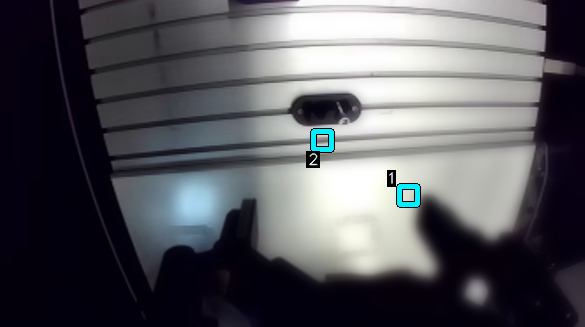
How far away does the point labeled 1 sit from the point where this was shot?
55.4 cm.

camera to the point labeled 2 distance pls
52.1 cm.

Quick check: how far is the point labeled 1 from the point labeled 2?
18.6 cm.

